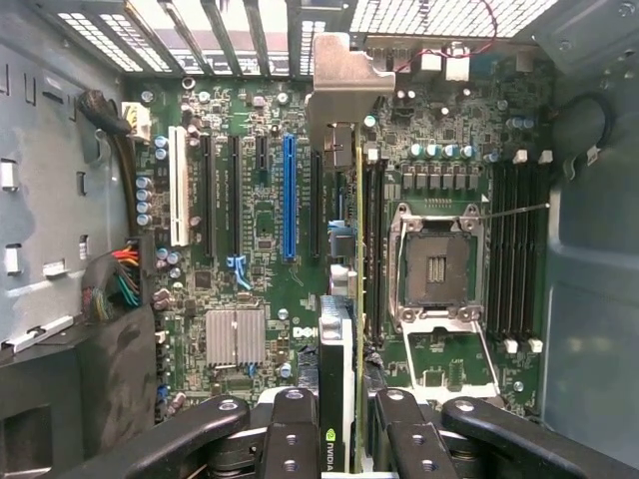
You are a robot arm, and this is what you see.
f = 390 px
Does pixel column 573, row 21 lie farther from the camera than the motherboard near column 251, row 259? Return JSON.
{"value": false}
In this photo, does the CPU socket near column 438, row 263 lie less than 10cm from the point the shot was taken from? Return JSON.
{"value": false}
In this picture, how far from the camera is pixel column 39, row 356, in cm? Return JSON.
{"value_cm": 17.3}
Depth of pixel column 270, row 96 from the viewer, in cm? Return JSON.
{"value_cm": 29.5}
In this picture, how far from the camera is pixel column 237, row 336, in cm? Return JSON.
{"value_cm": 30.4}
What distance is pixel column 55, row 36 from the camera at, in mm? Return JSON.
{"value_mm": 208}
